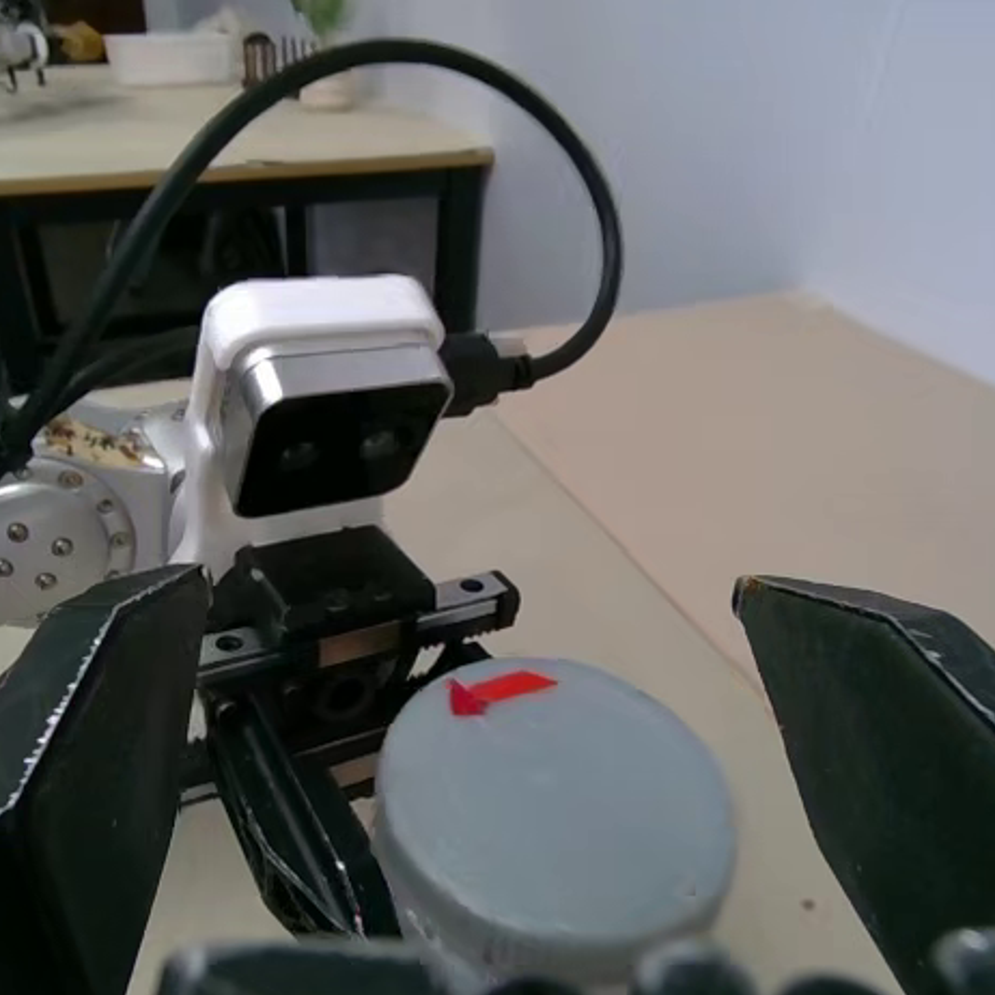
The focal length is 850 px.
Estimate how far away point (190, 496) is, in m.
0.193
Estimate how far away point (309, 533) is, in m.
0.196
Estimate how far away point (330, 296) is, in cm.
16.3
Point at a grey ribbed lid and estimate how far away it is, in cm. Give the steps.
Pixel: (556, 834)
Edge pixels: (376, 796), (733, 843)
Size in pixels = sqrt((733 - 376)^2 + (843 - 796)^2) = 360 px
Actual size ≈ 4.4 cm
Distance = focal length * actual size / size in pixels = 850 * 4.4 / 360 = 10.4 cm
